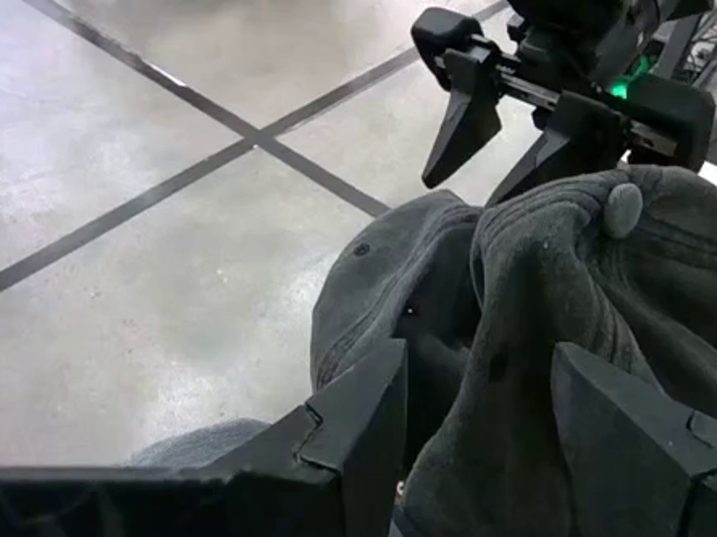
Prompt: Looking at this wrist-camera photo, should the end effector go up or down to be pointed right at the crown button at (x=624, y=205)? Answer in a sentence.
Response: To face the crown button at (x=624, y=205) head-on, the arm should shift in its camera frame up.

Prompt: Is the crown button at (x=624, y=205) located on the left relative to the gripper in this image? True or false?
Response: False.

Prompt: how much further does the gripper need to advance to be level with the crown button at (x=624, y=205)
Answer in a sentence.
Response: The forward distance from the fingertips along the gripper's axis to the crown button at (x=624, y=205) is 62 millimetres.

